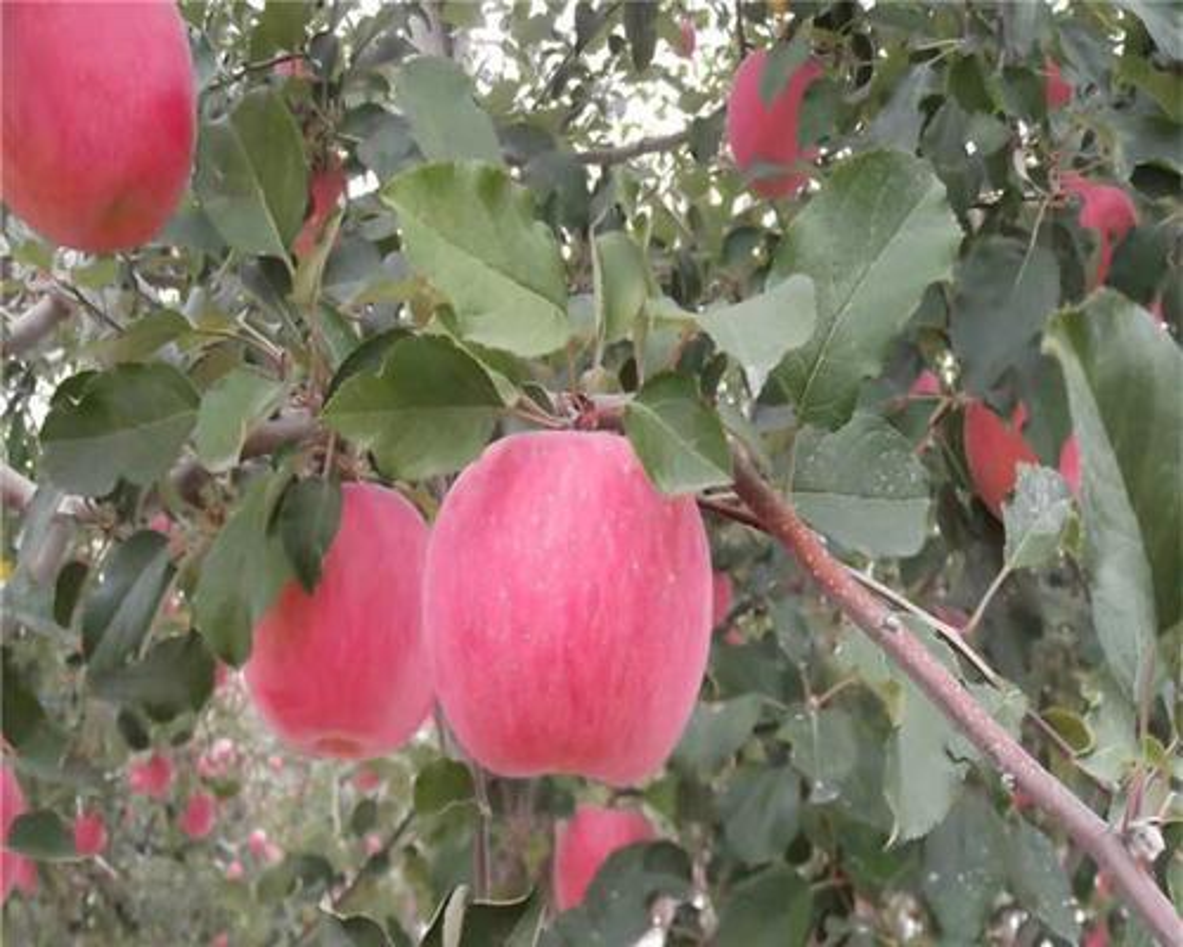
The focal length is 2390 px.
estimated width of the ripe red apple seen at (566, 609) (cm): 7.8
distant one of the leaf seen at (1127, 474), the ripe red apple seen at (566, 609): ripe red apple
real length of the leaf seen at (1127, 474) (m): 0.087
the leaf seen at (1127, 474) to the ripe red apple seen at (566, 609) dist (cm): 17.9
